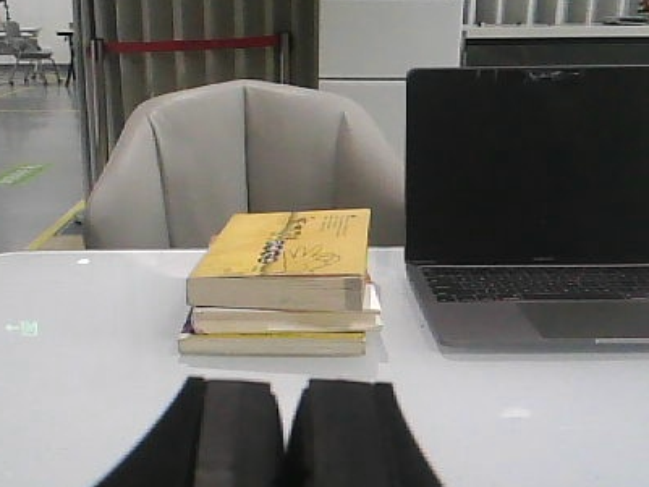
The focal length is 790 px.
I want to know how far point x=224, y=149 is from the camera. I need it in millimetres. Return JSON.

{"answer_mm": 1223}

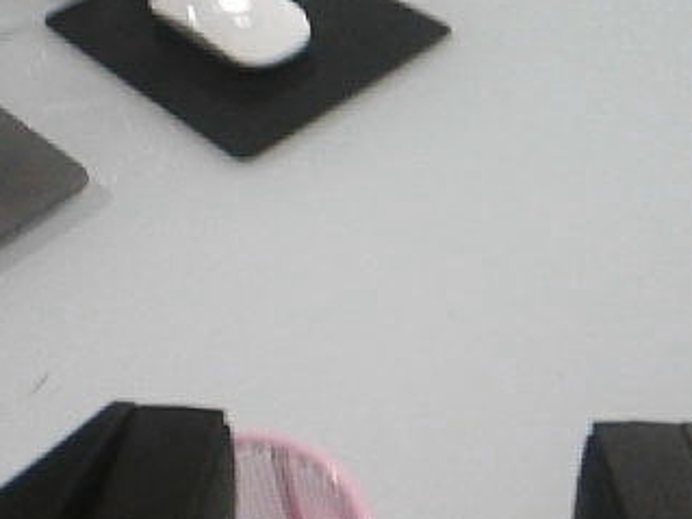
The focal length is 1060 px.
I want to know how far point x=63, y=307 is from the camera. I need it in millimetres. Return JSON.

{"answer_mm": 512}

